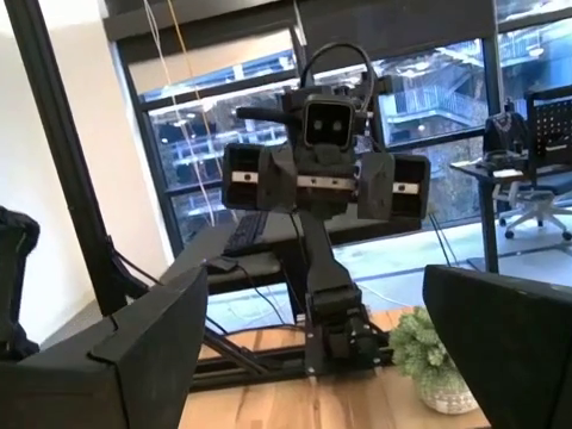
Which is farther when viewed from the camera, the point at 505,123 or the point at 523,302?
the point at 505,123

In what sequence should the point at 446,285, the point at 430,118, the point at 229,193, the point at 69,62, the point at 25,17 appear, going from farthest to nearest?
1. the point at 430,118
2. the point at 69,62
3. the point at 25,17
4. the point at 229,193
5. the point at 446,285

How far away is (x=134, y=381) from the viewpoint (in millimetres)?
63

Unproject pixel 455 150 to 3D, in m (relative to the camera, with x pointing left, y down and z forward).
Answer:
(-1.556, -0.585, 3.537)

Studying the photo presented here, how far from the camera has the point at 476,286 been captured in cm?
8.2

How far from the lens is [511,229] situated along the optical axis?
10.916 feet

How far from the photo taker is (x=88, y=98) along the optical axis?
325.0 centimetres

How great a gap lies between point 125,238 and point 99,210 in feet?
10.07

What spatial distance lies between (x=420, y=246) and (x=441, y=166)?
2.494 feet

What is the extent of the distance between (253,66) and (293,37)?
432 millimetres

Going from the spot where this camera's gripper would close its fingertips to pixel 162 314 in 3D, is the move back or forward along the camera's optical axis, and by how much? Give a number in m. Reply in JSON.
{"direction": "back", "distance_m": 0.035}

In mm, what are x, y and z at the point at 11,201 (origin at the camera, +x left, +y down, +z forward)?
(2046, -93, 2808)

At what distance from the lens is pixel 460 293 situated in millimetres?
86

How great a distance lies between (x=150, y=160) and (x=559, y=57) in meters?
3.81

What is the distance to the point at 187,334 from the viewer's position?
0.09 metres

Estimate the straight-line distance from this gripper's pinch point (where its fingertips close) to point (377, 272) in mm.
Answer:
3125

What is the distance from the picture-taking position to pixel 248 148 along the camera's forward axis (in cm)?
35.1

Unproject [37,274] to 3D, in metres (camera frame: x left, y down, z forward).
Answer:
(1.940, 0.470, 2.950)

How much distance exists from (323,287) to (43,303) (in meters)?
3.12

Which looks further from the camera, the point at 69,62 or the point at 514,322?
the point at 69,62

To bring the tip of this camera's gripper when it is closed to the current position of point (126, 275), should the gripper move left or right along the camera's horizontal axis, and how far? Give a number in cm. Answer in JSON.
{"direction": "left", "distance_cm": 26.9}

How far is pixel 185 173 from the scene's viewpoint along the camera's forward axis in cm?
370.7

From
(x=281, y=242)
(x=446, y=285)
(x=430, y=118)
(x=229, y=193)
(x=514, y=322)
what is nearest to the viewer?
(x=514, y=322)

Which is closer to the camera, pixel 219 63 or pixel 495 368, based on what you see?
pixel 495 368

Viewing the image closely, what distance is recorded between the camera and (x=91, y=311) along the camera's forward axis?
3.46 metres

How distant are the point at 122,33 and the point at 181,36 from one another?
0.53 metres

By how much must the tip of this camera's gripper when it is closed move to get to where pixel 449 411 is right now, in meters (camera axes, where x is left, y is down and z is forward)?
(-0.199, 0.232, 0.378)
